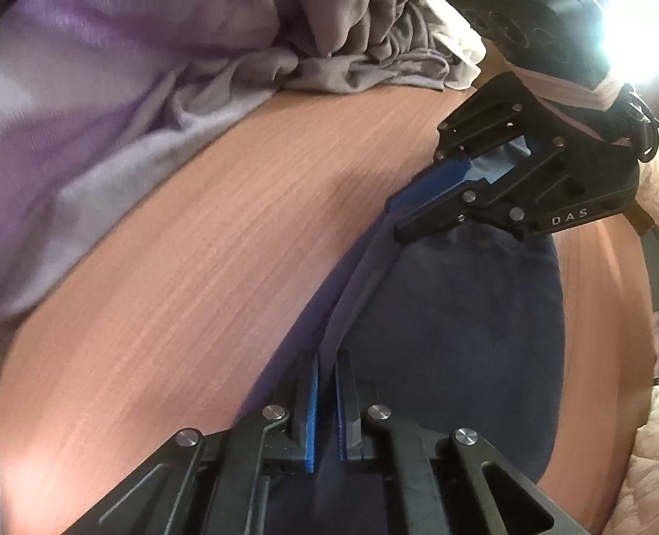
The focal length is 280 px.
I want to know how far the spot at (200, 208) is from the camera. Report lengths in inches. Approximately 7.0 in.
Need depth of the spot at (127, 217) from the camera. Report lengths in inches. Its depth is about 6.7 in.
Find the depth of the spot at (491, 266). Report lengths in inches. Depth: 6.2 in.
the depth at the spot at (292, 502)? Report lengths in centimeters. Around 9.0 cm.
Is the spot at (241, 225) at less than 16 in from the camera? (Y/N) Y.
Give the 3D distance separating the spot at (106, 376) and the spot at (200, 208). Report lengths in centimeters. Looks like 12.8 cm.
